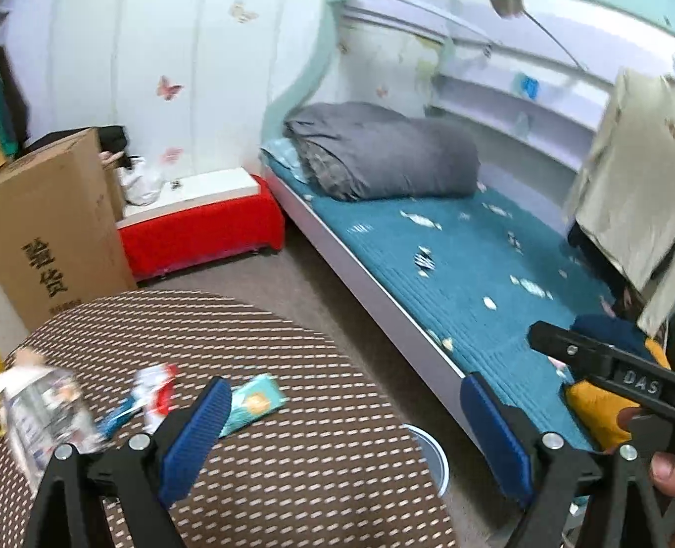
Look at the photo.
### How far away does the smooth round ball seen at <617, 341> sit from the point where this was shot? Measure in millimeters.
I don't see a smooth round ball.

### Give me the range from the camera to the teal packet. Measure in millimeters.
229mm.

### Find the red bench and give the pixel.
<197, 231>

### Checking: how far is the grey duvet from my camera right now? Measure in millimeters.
I'd say 1178mm.

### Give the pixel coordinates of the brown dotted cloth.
<263, 483>

